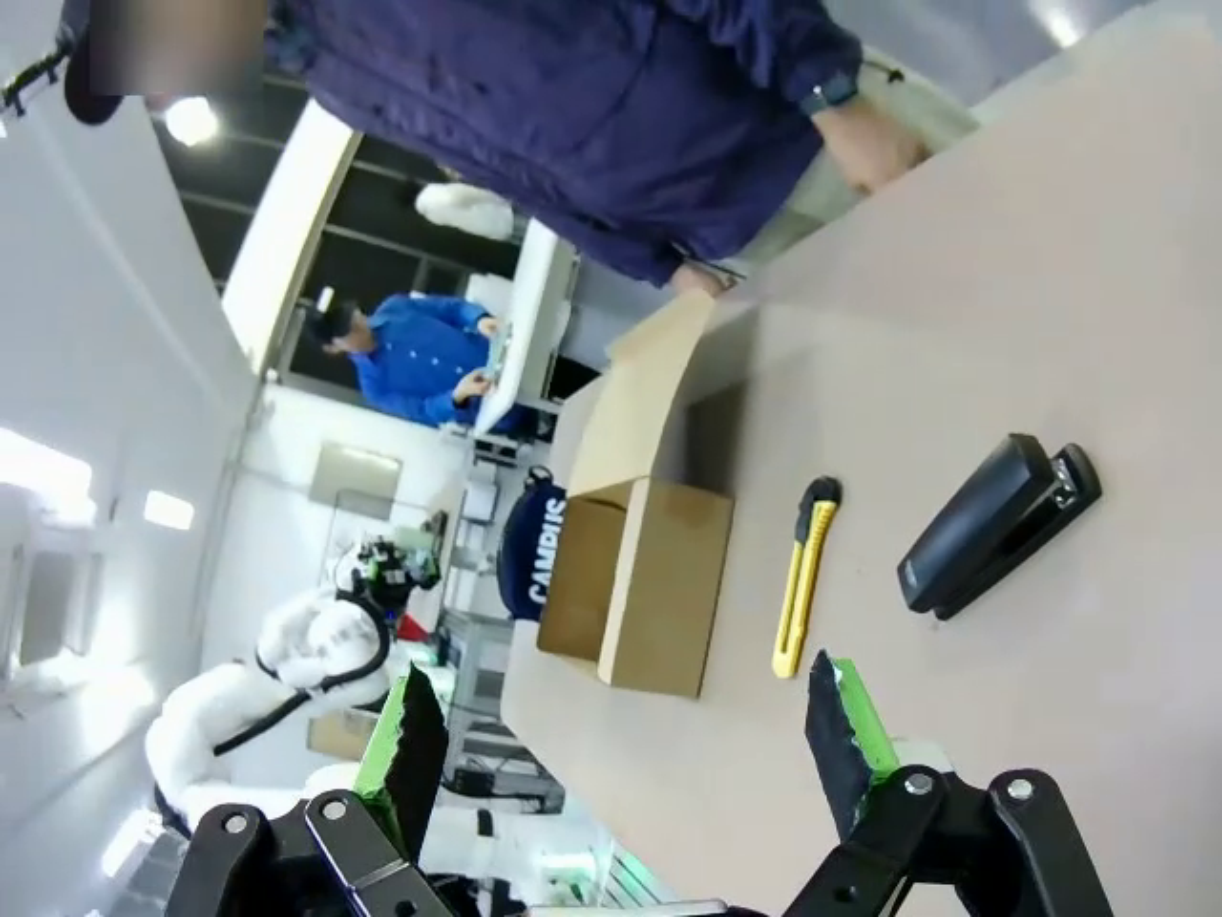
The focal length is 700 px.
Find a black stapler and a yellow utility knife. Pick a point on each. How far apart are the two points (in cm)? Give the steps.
Black stapler: pixel (1024, 495), depth ~ 27.6 cm
Yellow utility knife: pixel (821, 497), depth ~ 48.4 cm
Gap across the image ~ 3.6 cm
Depth gap = 48.4 - 27.6 = 20.8 cm
Distance = sqrt(gap across the image**2 + depth gap**2) = sqrt(3.6**2 + 20.8**2) = 21.1 cm
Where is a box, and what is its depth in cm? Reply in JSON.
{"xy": [631, 610], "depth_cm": 57.0}
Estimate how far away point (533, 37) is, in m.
0.55
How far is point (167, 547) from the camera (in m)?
4.05
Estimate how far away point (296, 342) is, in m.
5.92
